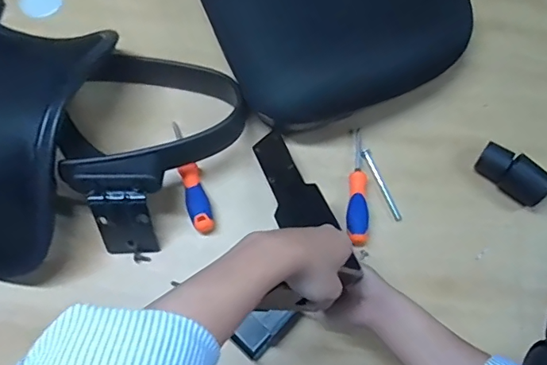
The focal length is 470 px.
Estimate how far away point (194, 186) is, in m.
0.673
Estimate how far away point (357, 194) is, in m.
0.685
